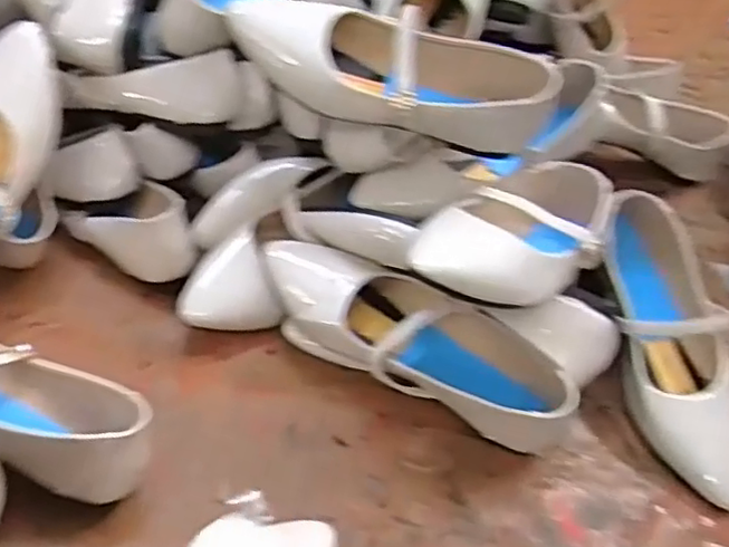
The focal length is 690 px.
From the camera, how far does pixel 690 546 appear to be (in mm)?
551

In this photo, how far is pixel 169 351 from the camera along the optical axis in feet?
1.856

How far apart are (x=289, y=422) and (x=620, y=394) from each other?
0.277m

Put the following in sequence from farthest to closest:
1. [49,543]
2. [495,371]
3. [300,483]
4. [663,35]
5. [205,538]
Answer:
[663,35]
[495,371]
[300,483]
[49,543]
[205,538]

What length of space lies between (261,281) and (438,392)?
0.543 ft

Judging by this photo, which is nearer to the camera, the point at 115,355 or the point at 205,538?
the point at 205,538

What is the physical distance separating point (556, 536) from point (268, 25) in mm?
440

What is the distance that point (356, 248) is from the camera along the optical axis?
23.29 inches

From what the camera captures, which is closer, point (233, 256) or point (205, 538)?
point (205, 538)

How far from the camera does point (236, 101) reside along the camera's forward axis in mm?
613

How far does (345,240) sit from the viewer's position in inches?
23.40

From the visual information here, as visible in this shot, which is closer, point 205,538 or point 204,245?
point 205,538

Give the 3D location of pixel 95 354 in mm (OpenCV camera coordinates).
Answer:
(-221, 66, 543)

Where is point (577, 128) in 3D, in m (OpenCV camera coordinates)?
(0.182, -0.128, 0.641)

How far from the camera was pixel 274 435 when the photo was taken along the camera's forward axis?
0.532 metres

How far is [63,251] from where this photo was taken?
0.601m

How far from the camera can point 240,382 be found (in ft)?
1.822

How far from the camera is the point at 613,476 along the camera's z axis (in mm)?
577

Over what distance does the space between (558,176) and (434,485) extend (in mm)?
270

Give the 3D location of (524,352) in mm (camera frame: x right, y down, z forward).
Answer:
(117, 59, 559)

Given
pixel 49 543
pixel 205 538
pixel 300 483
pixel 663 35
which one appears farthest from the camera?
pixel 663 35

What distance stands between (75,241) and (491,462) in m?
0.404

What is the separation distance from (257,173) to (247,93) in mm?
74
